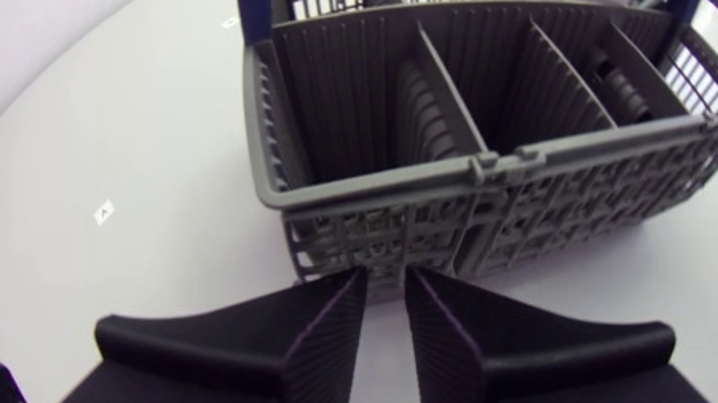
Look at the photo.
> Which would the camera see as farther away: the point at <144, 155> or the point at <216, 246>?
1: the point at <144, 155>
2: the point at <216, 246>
1
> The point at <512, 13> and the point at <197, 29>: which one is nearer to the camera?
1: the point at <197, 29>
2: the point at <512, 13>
2
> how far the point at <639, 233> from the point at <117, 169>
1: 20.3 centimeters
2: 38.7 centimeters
2
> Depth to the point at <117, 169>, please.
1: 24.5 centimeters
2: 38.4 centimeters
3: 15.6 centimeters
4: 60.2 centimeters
1
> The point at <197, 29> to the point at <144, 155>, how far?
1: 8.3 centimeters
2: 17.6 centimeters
2
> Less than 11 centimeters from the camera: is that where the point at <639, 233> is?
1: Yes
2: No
2
